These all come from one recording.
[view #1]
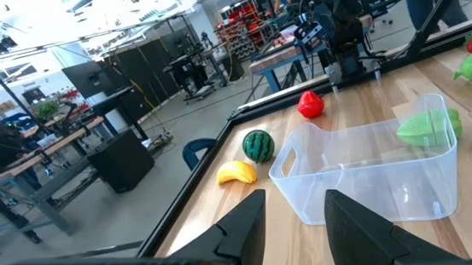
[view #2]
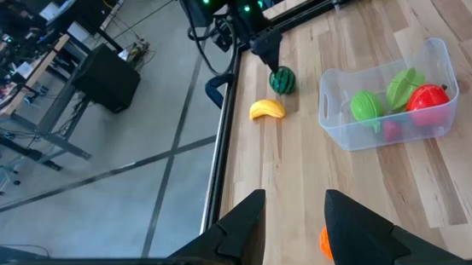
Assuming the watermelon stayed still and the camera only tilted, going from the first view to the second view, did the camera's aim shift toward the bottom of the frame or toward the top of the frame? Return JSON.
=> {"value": "toward the bottom of the frame"}
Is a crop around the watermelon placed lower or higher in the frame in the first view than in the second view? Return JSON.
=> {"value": "lower"}
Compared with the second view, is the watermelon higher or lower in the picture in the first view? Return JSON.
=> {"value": "lower"}
